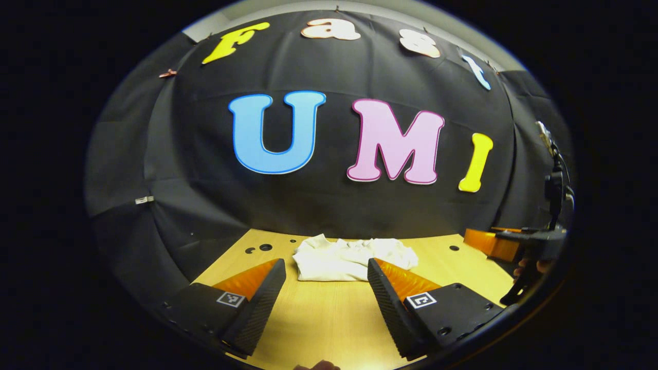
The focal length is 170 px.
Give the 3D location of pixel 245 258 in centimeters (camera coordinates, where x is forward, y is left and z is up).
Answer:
(50.4, 30.4, -29.3)

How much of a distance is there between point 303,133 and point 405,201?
0.459m

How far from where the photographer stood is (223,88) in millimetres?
429

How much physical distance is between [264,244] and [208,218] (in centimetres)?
32.2

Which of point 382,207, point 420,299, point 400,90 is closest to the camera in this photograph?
point 420,299

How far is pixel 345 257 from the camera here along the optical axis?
0.528 meters

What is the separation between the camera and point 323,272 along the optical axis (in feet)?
1.402

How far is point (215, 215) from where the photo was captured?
2.098 ft

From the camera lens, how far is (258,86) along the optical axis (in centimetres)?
43.6

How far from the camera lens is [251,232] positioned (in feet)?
2.278

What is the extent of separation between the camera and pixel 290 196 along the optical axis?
1.958 feet

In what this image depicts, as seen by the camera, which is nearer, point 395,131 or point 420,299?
point 420,299

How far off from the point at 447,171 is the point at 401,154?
232 mm

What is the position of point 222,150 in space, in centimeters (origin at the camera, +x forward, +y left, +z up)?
(52.6, 40.6, 16.5)

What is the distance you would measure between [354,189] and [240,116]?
50.8cm

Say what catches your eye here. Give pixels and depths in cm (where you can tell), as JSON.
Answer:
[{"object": "white garment", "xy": [349, 259], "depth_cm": 51.9}, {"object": "wooden table", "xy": [329, 319]}]

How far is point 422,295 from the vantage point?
0.212ft

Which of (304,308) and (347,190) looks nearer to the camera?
(304,308)
